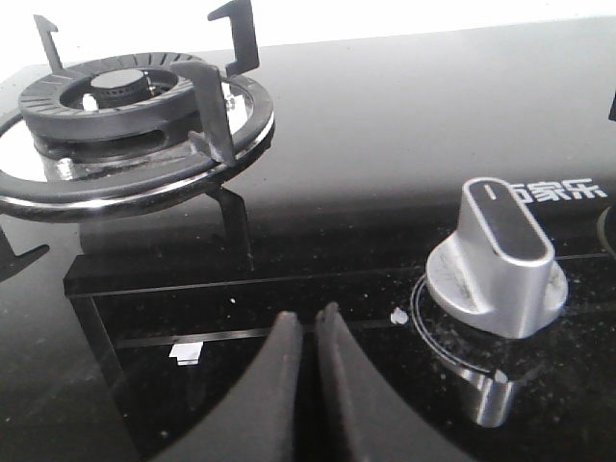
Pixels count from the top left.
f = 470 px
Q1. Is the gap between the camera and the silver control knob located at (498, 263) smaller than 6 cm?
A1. Nope

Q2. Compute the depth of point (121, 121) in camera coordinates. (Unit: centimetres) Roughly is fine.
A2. Point (121, 121) lies at roughly 28 cm from the camera.

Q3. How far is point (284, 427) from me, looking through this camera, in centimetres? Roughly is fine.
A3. Point (284, 427) has a depth from the camera of 7 cm.

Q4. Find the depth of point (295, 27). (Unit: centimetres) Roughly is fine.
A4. The camera sees point (295, 27) at a depth of 56 cm.

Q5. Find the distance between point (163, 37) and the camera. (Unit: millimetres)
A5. The distance from the camera to point (163, 37) is 541 mm.

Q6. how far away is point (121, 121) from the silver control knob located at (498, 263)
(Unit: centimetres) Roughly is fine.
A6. The direct distance between the silver control knob located at (498, 263) and point (121, 121) works out to 23 cm.

